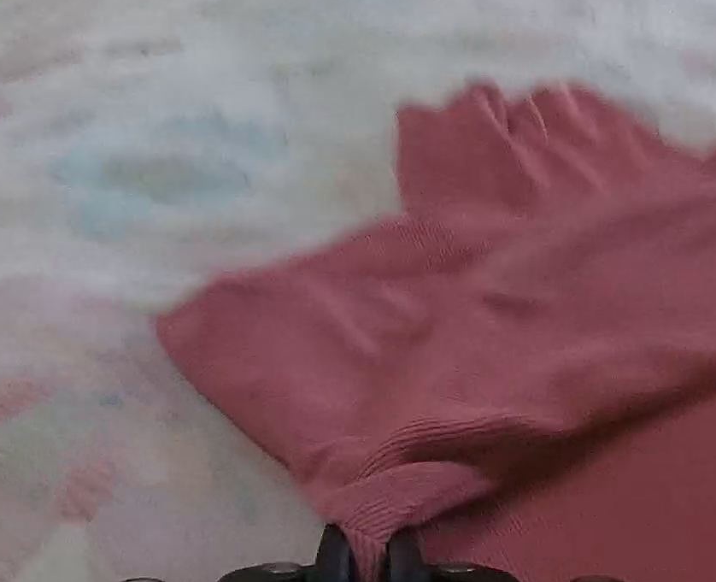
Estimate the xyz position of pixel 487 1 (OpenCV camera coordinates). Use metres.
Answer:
(0.122, -0.286, 0.571)

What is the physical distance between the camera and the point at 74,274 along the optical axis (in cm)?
32.4

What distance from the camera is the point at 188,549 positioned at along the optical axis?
19.2 centimetres

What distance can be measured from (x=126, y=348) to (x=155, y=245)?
0.094 meters

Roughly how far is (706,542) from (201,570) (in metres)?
0.160

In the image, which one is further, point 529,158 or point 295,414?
point 529,158

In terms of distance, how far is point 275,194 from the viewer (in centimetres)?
36.6

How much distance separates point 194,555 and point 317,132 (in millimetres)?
293

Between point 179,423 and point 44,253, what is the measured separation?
0.183m

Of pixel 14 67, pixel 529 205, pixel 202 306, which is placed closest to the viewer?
pixel 202 306

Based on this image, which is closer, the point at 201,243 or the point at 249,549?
the point at 249,549

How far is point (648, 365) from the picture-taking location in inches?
7.89

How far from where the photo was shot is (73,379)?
0.252 meters

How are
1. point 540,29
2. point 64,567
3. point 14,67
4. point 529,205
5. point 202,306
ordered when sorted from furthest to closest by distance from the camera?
point 14,67, point 540,29, point 529,205, point 202,306, point 64,567

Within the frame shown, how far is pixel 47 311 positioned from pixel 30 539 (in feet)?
0.435

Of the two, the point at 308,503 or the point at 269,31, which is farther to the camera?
the point at 269,31

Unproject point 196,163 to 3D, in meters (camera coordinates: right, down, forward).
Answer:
(-0.105, -0.085, 0.405)

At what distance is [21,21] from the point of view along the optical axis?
0.866 meters

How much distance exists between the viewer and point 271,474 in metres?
0.215

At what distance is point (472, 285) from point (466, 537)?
11.0 centimetres

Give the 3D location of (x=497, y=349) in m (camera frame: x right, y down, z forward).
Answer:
(0.048, 0.019, 0.215)

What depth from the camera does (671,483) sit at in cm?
17.5

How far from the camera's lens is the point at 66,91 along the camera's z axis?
549mm
